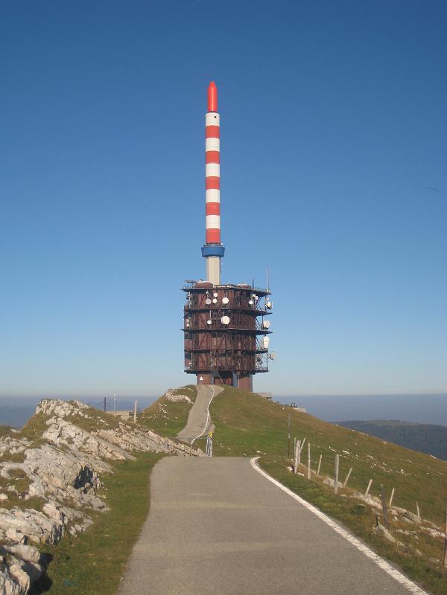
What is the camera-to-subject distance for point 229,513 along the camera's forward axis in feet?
58.6

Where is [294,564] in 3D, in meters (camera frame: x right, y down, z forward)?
(1.41, 5.28, 12.73)

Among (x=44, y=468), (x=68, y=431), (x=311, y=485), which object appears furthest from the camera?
(x=68, y=431)

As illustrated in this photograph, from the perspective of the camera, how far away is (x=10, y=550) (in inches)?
460

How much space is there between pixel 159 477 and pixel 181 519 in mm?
8792

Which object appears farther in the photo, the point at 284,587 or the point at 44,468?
the point at 44,468

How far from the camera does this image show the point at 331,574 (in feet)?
39.3

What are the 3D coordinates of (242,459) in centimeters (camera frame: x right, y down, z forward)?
(100, 854, 3391)

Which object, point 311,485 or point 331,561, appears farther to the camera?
point 311,485

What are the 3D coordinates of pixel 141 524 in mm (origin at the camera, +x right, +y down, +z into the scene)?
(-2109, 5885, 16641)

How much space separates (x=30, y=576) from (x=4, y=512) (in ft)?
10.4

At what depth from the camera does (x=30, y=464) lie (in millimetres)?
19078

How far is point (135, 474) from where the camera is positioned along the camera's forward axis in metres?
26.4

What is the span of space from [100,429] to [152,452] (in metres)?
3.30

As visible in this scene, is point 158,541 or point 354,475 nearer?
point 158,541

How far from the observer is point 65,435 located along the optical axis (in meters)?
31.1

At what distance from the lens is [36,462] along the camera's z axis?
1948 cm

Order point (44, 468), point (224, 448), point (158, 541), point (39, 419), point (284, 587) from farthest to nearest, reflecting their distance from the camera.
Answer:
point (224, 448), point (39, 419), point (44, 468), point (158, 541), point (284, 587)

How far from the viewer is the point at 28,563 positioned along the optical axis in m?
11.5

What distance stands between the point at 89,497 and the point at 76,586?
25.7ft

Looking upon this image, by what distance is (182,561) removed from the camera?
12945 millimetres

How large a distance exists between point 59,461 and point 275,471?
10958mm

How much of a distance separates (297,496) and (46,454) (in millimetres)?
8360
